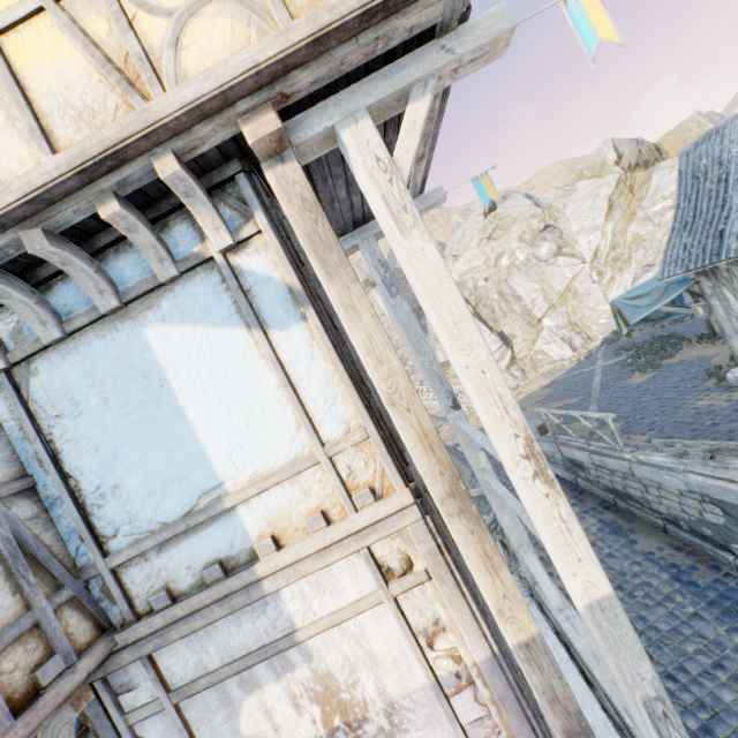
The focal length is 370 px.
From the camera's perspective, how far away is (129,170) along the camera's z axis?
7.91 feet

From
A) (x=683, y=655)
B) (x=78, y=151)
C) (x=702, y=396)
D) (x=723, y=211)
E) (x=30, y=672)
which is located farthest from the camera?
(x=702, y=396)

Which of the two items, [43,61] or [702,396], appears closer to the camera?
[43,61]

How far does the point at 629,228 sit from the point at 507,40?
32297 mm

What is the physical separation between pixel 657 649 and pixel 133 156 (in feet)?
35.1

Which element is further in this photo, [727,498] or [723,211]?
[723,211]

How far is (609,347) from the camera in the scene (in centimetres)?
1964

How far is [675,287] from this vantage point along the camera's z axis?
11023 millimetres

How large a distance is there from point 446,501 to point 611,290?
31499 mm

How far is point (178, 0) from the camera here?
7.42 ft

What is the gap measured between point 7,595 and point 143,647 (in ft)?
3.41

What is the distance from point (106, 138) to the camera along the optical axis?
2246 mm

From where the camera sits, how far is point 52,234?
2498 millimetres

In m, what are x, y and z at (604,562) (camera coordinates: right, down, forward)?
(5.77, 4.72, 9.02)

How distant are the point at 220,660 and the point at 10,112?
415 cm

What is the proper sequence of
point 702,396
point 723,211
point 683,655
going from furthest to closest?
point 702,396 > point 723,211 > point 683,655

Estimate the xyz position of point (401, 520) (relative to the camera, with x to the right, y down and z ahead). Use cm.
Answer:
(25, 117, 285)

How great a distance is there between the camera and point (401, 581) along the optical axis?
2879 mm

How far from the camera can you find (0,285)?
2.56 meters

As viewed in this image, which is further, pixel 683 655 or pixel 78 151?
pixel 683 655

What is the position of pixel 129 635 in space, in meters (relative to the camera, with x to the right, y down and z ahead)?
(-1.91, 2.13, 2.94)

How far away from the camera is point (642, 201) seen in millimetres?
27531

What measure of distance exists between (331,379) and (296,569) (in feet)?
4.93
